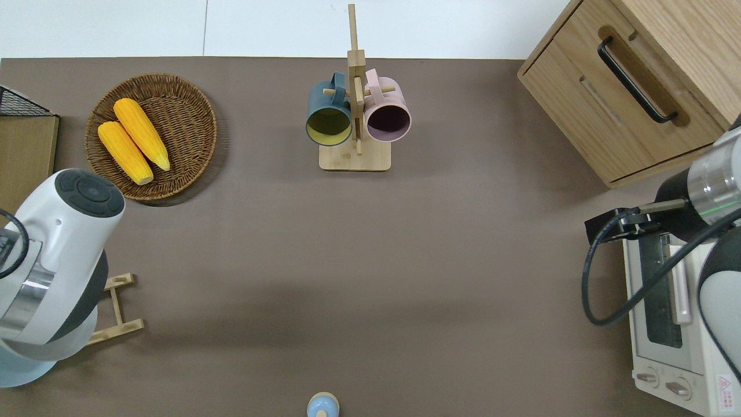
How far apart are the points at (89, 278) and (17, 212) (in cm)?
11.0
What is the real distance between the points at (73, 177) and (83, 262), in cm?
9.0
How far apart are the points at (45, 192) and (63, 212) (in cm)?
3.0
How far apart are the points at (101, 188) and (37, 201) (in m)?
0.056
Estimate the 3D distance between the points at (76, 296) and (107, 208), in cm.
9.3
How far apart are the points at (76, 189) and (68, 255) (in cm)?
6.9
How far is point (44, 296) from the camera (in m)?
0.378
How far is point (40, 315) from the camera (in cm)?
37.7
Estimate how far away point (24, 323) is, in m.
0.373
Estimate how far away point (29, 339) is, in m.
0.385
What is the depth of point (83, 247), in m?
0.410
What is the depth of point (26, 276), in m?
0.371
